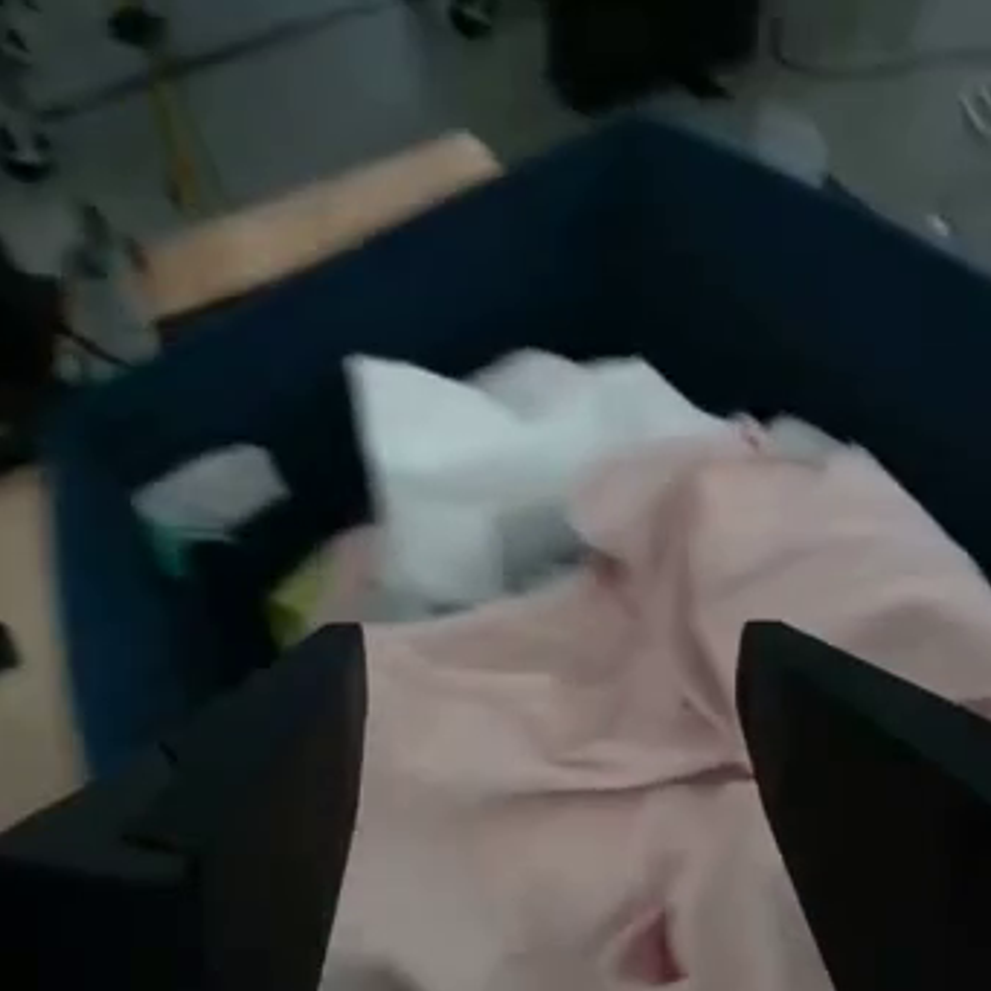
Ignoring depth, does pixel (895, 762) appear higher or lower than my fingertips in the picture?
Lower

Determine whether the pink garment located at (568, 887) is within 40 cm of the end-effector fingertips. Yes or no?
Yes

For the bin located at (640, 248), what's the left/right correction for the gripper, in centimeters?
6.2 cm to the right

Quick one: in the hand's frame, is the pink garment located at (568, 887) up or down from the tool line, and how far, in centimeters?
11.6 cm down

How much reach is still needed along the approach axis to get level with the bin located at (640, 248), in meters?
0.301 m

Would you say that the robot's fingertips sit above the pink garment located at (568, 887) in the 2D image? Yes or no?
Yes

